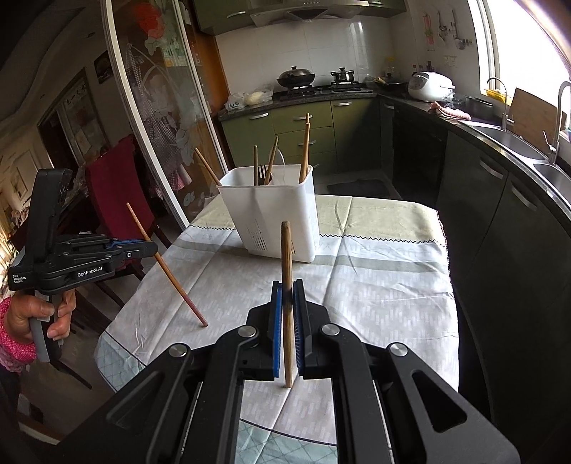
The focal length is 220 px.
Q: Let me know the depth of the red cover at (114, 193).
A: 849 mm
Q: Let me know the depth of the spot at pixel (254, 89).
A: 1785 mm
Q: Let me know the depth of the spot at pixel (296, 251).
A: 366 mm
Q: Let me know the depth of the spot at pixel (174, 260).
A: 460 mm
Q: Let me know the depth of the spot at pixel (446, 118).
A: 686 mm
Q: Let me know the depth of the spot at pixel (215, 208).
A: 589 mm
Q: How far into the scene is the spot at pixel (250, 294), counting from the camera?
A: 354 mm
Q: the depth at the spot at pixel (197, 174)?
A: 1208 mm
